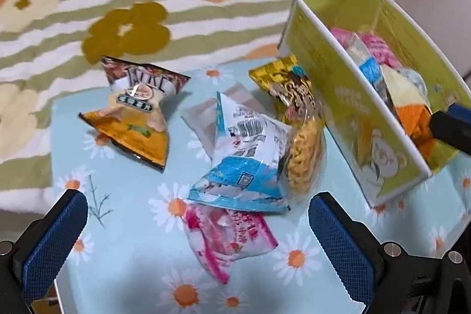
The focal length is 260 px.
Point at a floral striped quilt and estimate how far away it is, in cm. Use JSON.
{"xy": [169, 1], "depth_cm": 81.1}
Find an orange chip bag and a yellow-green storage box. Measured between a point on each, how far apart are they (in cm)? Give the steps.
Orange chip bag: pixel (133, 121), depth ~ 29.9 cm
Yellow-green storage box: pixel (383, 158), depth ~ 25.9 cm
Difference in the image plane ~ 30.1 cm
Depth difference = 29.9 - 25.9 = 4.0 cm
Distance = sqrt(difference in the image plane**2 + depth difference**2) = sqrt(30.1**2 + 4.0**2) = 30.4 cm
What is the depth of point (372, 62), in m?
0.32
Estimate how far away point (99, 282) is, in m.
0.23
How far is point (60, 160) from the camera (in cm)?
30.8
